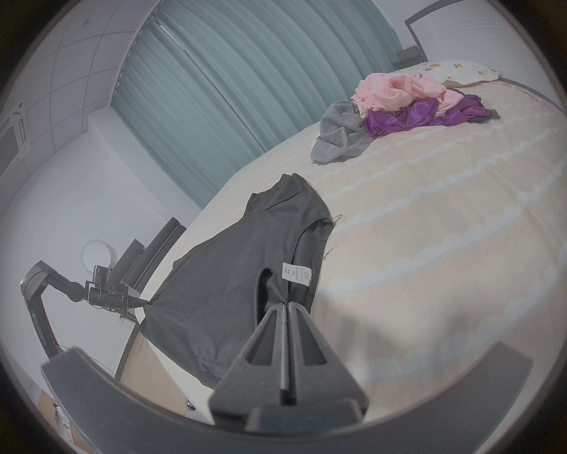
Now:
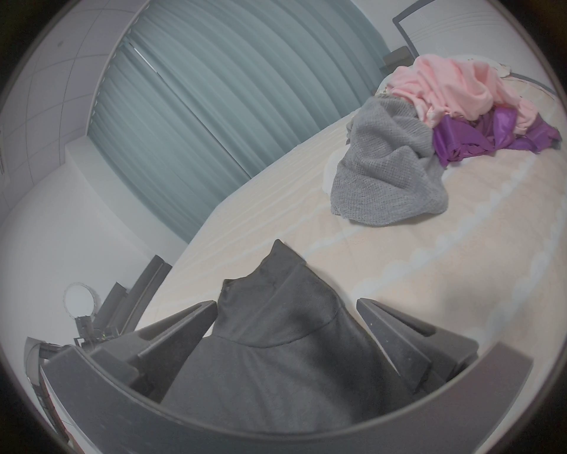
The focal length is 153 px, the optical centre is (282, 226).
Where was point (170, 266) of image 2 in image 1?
[184, 227]
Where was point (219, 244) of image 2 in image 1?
[242, 190]
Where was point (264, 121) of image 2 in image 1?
[281, 101]
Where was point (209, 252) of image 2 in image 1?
[234, 196]
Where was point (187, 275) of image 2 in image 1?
[214, 212]
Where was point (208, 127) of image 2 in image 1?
[230, 103]
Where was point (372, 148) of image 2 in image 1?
[328, 128]
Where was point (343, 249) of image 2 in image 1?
[310, 173]
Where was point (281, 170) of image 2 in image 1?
[291, 144]
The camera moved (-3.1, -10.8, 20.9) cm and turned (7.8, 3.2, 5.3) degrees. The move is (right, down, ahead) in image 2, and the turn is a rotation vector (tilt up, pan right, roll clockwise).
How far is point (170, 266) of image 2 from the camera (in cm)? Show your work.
In image 1: (184, 227)
Lens distortion: too large to triangulate
Depth ≈ 190.2 cm
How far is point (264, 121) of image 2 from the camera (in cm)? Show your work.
In image 1: (281, 101)
Lens distortion: too large to triangulate
Depth ≈ 114.6 cm
